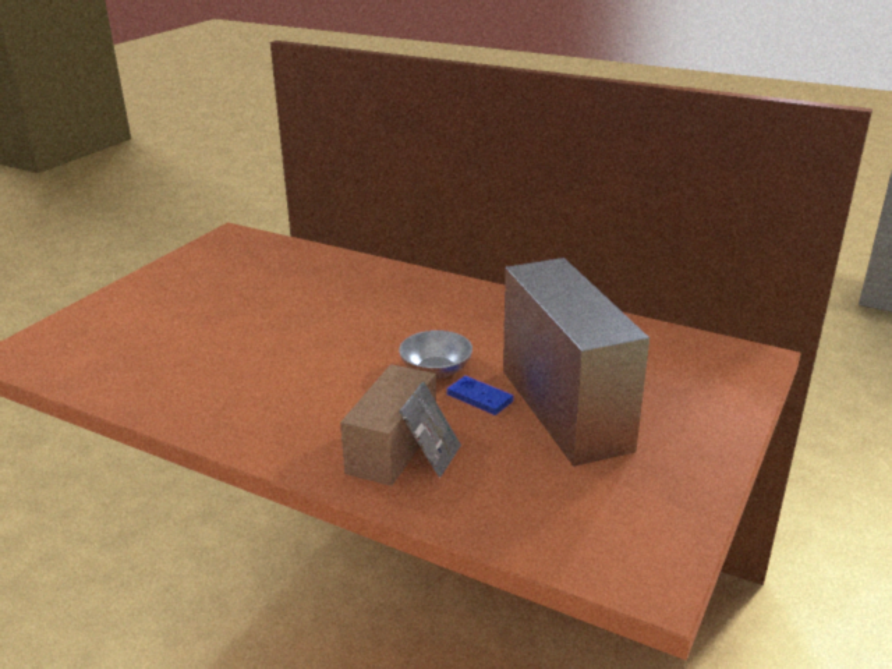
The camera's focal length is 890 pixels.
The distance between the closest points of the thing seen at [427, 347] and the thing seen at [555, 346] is 0.042 m.
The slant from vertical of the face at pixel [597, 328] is 90°.
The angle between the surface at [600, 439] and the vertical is 0°.
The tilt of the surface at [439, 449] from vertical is 30°.
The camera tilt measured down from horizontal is 30°.
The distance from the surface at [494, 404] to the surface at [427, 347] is 0.165 m.
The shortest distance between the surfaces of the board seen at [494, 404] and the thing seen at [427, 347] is 0.010 m.
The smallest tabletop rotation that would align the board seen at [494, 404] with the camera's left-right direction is 38°.
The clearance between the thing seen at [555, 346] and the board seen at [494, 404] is 0.014 m.
